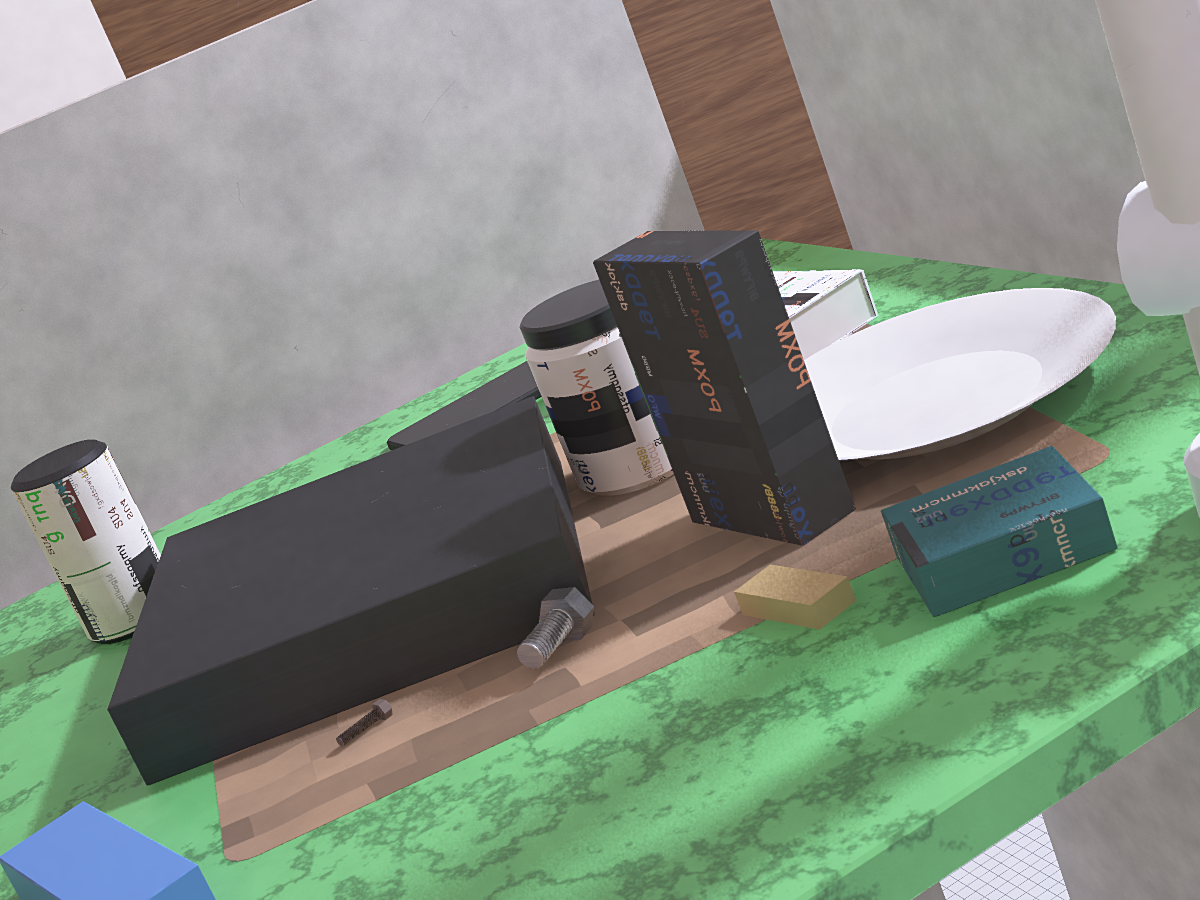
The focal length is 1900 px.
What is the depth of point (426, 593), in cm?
99.7
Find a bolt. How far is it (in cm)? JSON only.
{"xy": [556, 625], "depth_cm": 97.4}
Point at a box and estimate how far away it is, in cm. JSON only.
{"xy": [998, 530], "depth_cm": 86.6}
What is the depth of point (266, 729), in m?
1.013
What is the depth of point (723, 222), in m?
4.353
